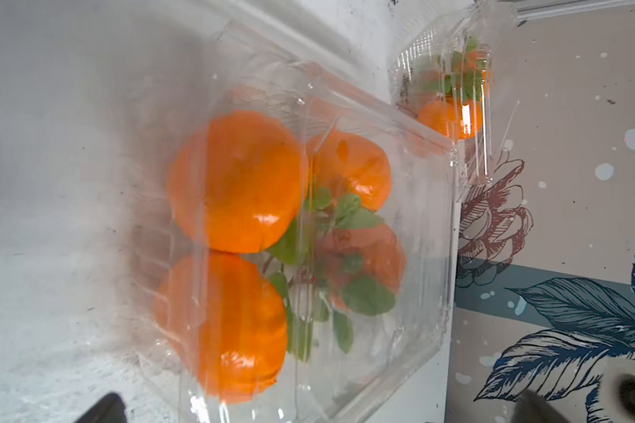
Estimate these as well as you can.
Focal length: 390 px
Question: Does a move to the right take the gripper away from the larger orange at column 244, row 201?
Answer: yes

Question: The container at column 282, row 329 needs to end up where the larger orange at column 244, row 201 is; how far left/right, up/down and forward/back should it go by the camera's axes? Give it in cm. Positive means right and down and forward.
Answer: [-1.3, -5.1, -1.5]

